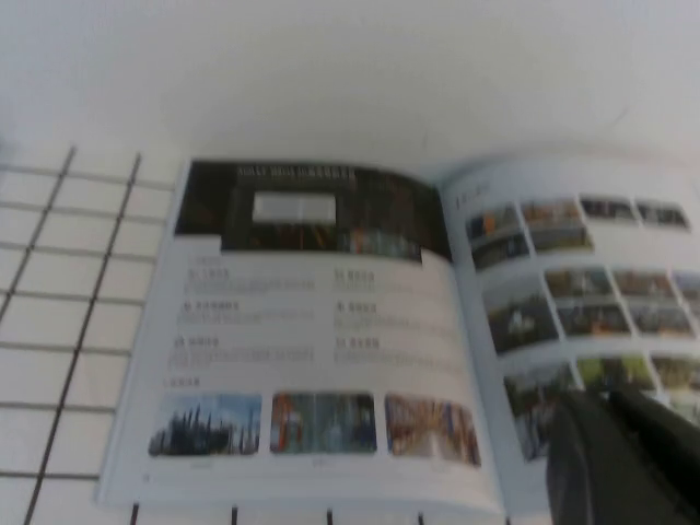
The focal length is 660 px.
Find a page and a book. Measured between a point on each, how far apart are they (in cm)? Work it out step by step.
Page: at (300, 372), depth ≈ 38.6 cm
Book: at (363, 336), depth ≈ 40.9 cm
Gap in the image plane ≈ 4.2 cm
Depth gap = 40.9 − 38.6 = 2.3 cm
Straight-line distance = √(gap in the image plane² + depth gap²) = √(4.2² + 2.3²) = 4.8 cm
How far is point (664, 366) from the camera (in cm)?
38.3
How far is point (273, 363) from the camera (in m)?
0.390
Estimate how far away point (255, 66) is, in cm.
46.8
